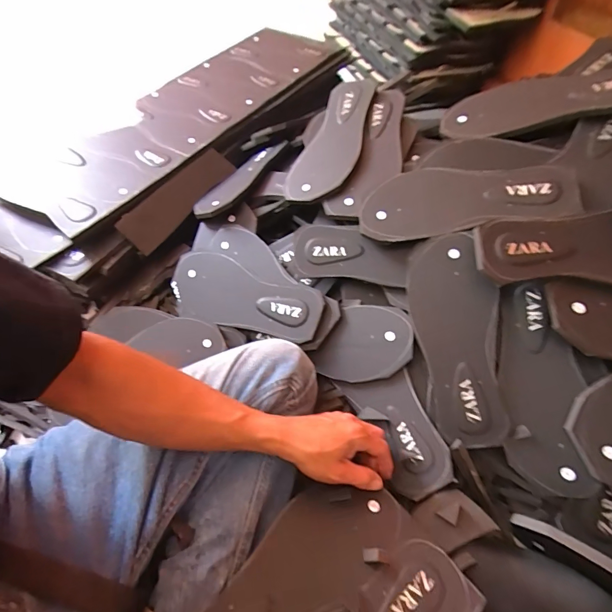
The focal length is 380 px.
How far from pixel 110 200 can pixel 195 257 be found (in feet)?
0.61

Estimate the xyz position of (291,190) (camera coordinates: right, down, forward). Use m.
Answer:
(-0.021, -0.176, 0.574)

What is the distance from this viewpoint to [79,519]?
36.0cm

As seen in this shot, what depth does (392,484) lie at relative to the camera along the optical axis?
443 millimetres

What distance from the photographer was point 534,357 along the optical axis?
0.43m

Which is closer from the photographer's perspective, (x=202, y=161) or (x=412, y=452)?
(x=412, y=452)

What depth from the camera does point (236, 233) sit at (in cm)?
60.8

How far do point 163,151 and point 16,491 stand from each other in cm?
58.5

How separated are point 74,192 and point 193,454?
517 mm

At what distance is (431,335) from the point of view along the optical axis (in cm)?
46.8

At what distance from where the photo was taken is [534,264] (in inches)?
15.83

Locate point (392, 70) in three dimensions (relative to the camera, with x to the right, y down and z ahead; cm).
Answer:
(22.7, -61.9, 99.2)

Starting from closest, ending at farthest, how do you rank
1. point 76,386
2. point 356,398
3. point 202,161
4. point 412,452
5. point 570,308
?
point 76,386
point 570,308
point 412,452
point 356,398
point 202,161

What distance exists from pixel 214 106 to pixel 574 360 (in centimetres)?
77.9

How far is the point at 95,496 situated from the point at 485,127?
664mm

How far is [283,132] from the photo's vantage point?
72.0cm

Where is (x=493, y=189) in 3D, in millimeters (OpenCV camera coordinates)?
(231, -144, 463)

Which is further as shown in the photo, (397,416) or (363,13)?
(363,13)

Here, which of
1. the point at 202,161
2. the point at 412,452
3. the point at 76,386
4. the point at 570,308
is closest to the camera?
the point at 76,386

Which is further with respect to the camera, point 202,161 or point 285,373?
point 202,161

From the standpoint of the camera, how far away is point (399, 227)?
1.591ft

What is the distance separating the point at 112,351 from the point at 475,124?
0.55m

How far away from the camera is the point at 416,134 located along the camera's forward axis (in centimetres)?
56.5
